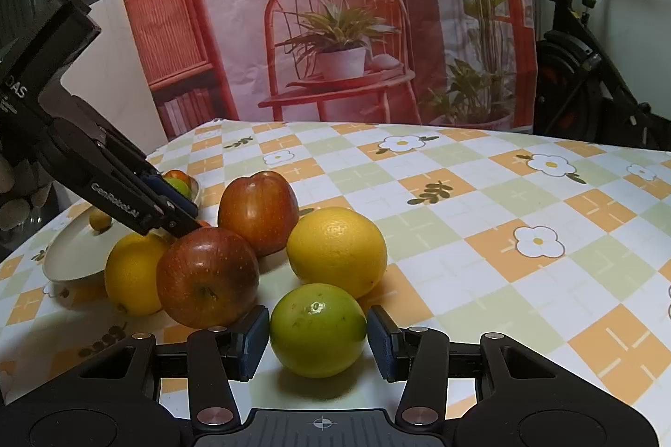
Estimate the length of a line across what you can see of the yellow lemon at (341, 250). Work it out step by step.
True size ~ 6.0 cm
Endpoints: (290, 234), (387, 264)
Apparent size = sqrt((387 - 290)**2 + (264 - 234)**2) = 102 px
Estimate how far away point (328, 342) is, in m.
0.132
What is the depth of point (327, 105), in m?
0.939
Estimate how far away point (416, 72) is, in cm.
92.8
